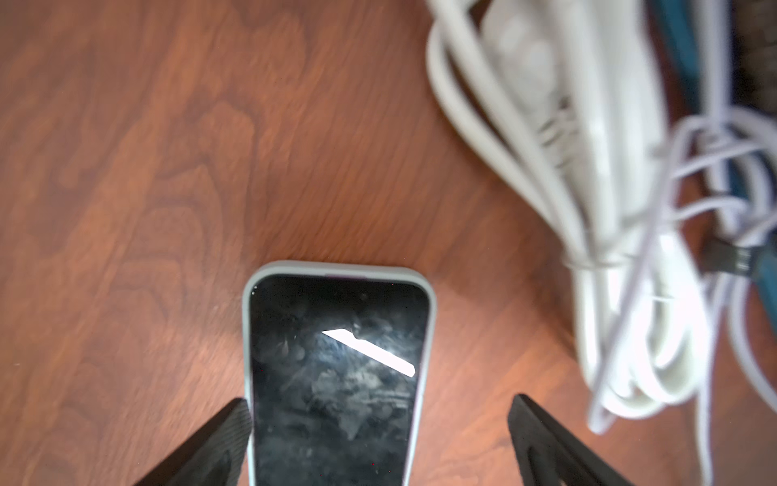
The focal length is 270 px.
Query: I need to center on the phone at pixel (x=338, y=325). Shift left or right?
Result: The phone at pixel (x=338, y=325) lies to the gripper's left.
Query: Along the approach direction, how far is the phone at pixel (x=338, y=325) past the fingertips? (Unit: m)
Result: The axial distance from the jaws to the phone at pixel (x=338, y=325) is 0.022 metres.
